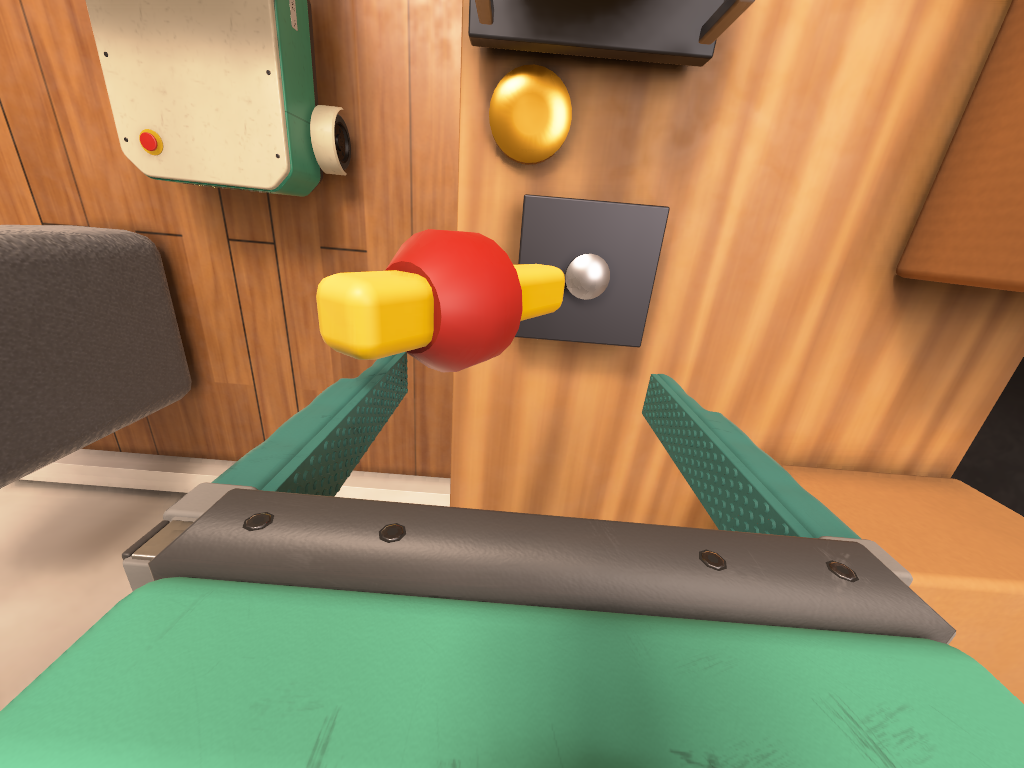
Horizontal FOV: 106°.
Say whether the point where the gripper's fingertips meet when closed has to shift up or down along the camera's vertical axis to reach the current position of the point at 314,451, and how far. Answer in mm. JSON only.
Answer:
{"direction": "down", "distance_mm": 20}

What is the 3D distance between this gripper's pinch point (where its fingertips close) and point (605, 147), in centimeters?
24.8

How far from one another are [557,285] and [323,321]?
0.136m

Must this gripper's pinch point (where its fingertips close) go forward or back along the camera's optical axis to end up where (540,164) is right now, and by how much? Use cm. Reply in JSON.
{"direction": "forward", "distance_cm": 12.9}

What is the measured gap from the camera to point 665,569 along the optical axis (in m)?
0.067

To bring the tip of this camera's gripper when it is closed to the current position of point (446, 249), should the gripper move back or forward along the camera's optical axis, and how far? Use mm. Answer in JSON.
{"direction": "back", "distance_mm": 62}

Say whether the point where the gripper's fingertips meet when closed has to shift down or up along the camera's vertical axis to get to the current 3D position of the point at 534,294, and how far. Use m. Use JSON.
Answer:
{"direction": "up", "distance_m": 0.047}

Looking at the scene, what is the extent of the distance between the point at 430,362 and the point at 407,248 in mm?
46

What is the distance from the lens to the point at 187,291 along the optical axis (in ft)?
3.743

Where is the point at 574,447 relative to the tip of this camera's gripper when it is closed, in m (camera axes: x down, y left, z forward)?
(0.073, -0.063, 0.233)

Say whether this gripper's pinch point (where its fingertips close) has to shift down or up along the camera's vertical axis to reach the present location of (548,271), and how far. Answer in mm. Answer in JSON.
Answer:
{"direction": "up", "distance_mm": 63}

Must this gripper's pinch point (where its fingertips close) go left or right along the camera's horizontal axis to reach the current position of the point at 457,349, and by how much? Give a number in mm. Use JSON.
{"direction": "left", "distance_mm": 30}

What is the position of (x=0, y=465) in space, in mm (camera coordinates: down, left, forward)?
(162, 1014, 763)

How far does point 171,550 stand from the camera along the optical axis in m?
0.062

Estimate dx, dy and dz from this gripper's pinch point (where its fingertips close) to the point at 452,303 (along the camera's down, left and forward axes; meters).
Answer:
(-0.029, 0.030, -0.065)

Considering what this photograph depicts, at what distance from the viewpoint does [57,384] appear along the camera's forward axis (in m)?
0.848

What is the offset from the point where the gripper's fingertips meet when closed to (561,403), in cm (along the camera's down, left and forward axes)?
(2.2, -4.6, 21.3)

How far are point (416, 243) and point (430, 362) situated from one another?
4.8 centimetres

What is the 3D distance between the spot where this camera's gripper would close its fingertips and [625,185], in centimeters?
23.9

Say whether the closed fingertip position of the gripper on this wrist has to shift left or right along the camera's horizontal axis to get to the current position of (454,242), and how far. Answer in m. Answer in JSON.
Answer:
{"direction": "left", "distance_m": 0.030}
